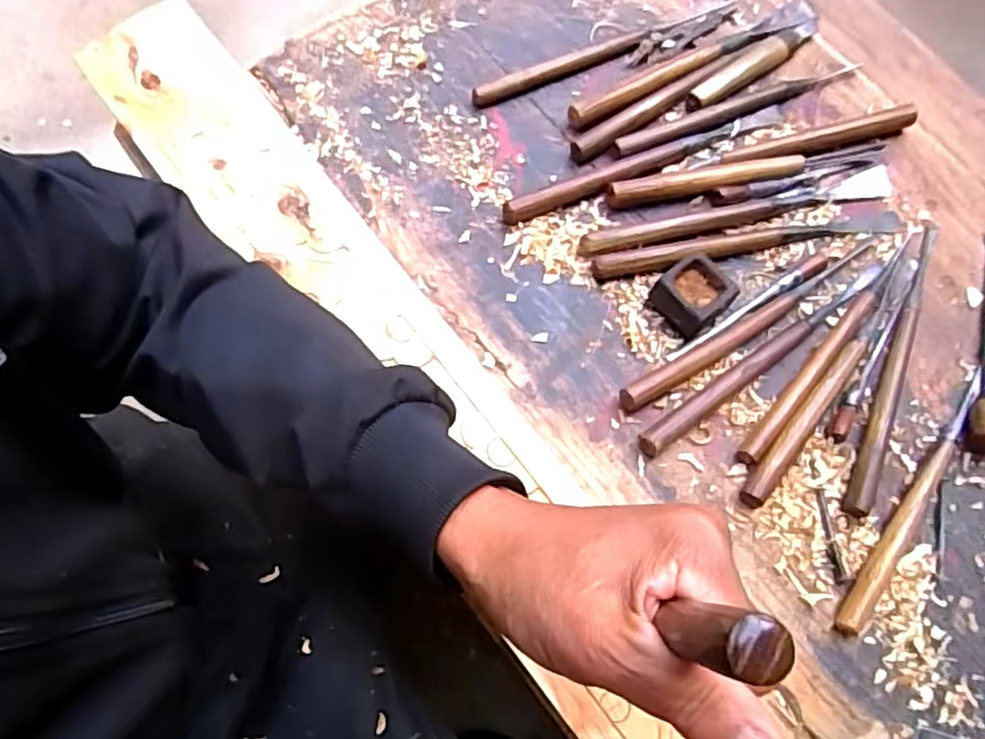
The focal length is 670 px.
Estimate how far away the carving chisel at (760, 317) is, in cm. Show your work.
Edges: (623, 412), (869, 241)
True size ≈ 22.2 cm
Apparent size = √((869 - 623)² + (412 - 241)²) = 300 px
Depth = focal length × true size / apparent size = 670 × 22.2 / 300 = 49.6 cm
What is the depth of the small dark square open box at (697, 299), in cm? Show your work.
Edges: (717, 267), (664, 323)
True size ≈ 5.7 cm
Apparent size = √((717 - 664)² + (323 - 267)²) = 77 px
Depth = focal length × true size / apparent size = 670 × 5.7 / 77 = 49.6 cm
